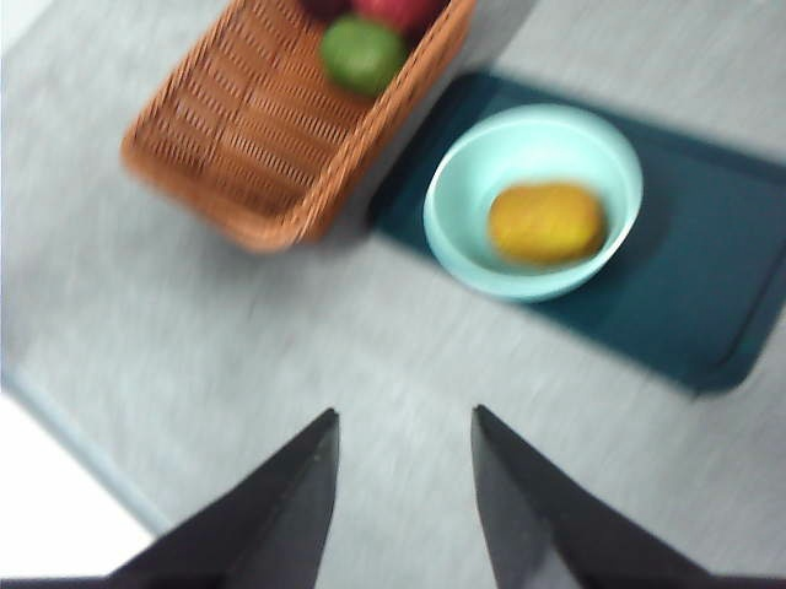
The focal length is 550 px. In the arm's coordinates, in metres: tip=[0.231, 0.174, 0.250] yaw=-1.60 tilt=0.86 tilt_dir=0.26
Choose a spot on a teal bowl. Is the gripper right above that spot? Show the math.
Teal bowl: at (538, 141)
Where the gripper would land: (525, 505)
Gap right in the image ≈ 0.033 m
Gap up in the image ≈ 0.217 m
Image right, in the arm's axes = (cos(yaw), sin(yaw)) = (cos(-1.60), sin(-1.60)) = (-0.029, -1.000)
Image up, in the arm's axes = (-sin(yaw), cos(yaw)) = (1.000, -0.029)
Move = gap right · image right + gap up · image up = 0.033 · (-0.029, -1.000) + 0.217 · (1.000, -0.029) = (0.216, -0.039) m
Goal = tip + move = (0.231, 0.174) + (0.216, -0.039) = (0.447, 0.135) m
Length of the move = √(0.216² + (-0.039)²) = 0.219 m
Lined up (within 0.02 m)? 0.219 ≥ 0.02, so no
